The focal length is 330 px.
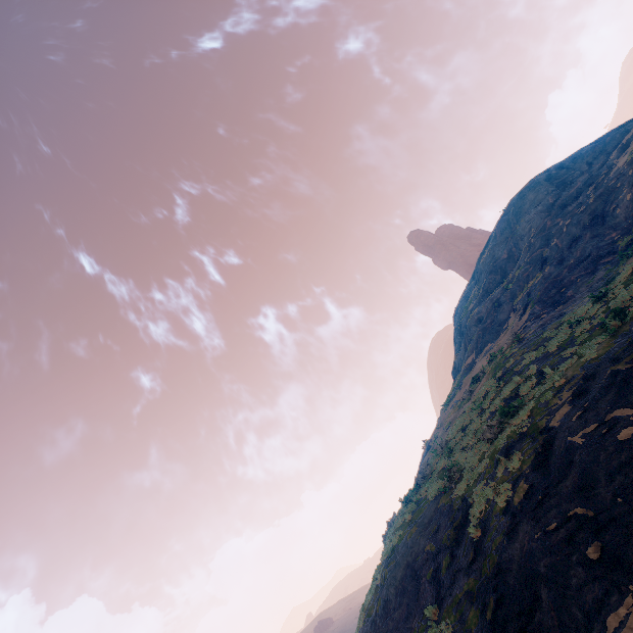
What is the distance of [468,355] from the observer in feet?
121

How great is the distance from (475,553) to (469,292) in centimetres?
5286

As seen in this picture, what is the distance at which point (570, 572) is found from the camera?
7484 mm

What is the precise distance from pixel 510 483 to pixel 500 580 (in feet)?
9.47

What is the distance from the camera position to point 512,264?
39.1 meters

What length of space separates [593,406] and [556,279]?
20295mm

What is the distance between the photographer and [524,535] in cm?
895

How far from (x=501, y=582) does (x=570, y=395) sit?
6.44 meters

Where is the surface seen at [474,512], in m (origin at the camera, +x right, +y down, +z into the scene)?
(5.75, 7.10, 11.76)

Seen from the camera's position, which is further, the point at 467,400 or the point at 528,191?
the point at 528,191

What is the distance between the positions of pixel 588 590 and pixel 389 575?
31.1 ft

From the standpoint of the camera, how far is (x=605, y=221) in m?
24.9

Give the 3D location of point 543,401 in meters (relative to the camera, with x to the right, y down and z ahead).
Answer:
(8.64, 3.25, 12.37)

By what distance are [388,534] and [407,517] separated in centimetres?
247

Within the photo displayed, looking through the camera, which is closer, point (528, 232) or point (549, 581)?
point (549, 581)

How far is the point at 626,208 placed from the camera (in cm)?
2341

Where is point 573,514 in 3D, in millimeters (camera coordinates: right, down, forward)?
(6469, 4971, 8159)

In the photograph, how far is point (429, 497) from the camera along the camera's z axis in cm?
1582

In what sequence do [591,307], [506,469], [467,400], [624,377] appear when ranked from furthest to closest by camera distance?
[467,400]
[591,307]
[506,469]
[624,377]

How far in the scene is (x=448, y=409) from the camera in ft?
99.3

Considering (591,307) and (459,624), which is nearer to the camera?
(459,624)

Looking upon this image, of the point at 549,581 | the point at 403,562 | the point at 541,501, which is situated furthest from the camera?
the point at 403,562

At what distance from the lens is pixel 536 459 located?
10.4m
